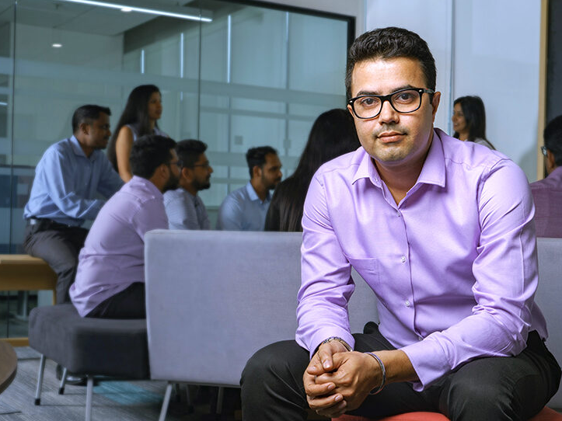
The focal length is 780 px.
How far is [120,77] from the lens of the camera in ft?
17.8

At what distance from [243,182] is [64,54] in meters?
1.62

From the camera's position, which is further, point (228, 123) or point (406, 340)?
point (228, 123)

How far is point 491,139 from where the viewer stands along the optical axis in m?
5.40

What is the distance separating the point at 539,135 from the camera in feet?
16.0

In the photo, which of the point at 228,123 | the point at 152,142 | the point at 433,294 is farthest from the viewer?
the point at 228,123

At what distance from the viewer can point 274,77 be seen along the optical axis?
20.2 feet

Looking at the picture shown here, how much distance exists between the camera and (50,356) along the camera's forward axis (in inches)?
118

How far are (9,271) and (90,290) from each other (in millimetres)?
1505

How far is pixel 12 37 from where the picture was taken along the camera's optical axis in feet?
16.6

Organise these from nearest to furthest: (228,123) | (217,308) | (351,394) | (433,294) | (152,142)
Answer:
(351,394)
(433,294)
(217,308)
(152,142)
(228,123)

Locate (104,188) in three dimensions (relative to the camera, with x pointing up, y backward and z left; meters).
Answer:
(0.14, -4.86, 1.11)

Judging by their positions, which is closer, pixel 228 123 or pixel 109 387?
pixel 109 387

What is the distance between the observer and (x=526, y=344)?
1.66 metres

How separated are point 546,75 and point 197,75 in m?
2.46

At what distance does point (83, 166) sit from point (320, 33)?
2.55 m

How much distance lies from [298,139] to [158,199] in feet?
9.99

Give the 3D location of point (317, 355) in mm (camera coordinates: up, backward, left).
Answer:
(-273, -1473, -69)

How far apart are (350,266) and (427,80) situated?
1.47 ft

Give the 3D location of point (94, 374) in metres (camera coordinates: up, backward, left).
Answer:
(-0.58, -2.77, 0.66)

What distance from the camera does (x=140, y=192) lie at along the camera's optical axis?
323 cm

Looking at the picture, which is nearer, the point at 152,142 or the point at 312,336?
the point at 312,336

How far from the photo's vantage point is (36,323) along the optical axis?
10.4 feet
